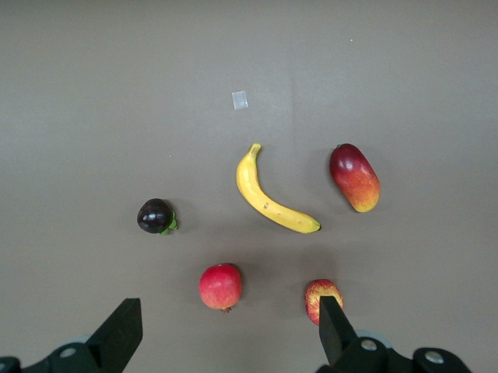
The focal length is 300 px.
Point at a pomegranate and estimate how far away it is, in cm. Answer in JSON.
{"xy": [220, 284], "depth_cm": 51.5}
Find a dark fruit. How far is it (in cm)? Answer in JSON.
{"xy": [156, 215], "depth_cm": 52.1}
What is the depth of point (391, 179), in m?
0.533
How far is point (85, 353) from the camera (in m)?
0.103
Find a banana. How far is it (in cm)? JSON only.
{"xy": [296, 221], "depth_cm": 51.8}
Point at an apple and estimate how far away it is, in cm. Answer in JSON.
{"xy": [322, 287], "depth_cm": 52.7}
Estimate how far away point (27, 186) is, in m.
0.583
